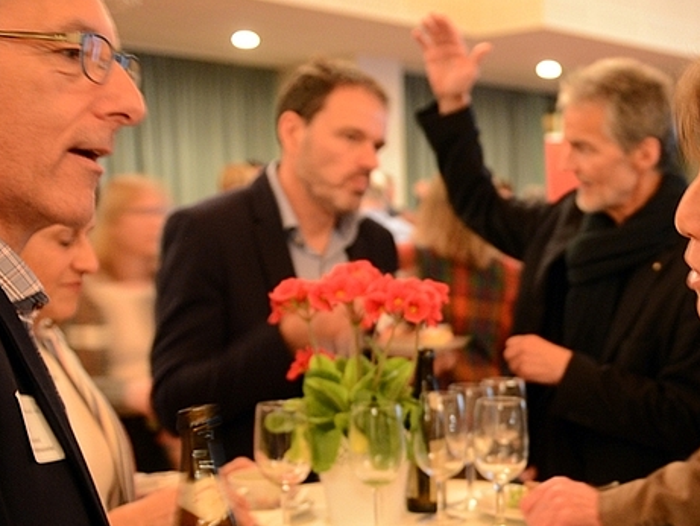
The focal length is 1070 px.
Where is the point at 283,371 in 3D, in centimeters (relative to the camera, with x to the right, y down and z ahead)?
(-15, 25, 244)

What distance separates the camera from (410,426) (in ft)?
6.70

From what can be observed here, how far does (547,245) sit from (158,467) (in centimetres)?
146

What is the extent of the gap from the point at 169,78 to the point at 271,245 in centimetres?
611

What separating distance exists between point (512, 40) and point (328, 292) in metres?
6.35

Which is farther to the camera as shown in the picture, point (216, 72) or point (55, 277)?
point (216, 72)

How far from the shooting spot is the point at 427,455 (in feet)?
6.58

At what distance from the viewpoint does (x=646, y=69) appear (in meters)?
2.62

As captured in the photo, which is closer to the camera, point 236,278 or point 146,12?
point 236,278

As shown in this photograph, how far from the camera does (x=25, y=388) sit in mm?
1060

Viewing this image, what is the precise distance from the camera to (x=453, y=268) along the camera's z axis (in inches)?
152

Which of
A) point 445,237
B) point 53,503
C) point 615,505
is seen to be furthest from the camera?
point 445,237

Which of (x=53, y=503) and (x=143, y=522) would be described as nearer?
(x=53, y=503)

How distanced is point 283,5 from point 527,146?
496 centimetres

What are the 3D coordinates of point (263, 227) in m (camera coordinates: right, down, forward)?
(-0.22, -0.09, 2.72)

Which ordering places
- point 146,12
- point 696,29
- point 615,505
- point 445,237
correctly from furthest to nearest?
point 696,29 → point 146,12 → point 445,237 → point 615,505

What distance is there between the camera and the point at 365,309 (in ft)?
6.43

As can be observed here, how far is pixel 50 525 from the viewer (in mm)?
1024

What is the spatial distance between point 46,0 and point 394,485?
3.78ft

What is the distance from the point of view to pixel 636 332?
2.36 metres

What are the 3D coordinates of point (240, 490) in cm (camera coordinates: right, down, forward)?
(-21, 44, 207)

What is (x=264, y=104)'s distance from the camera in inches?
359

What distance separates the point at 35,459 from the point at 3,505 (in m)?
0.07
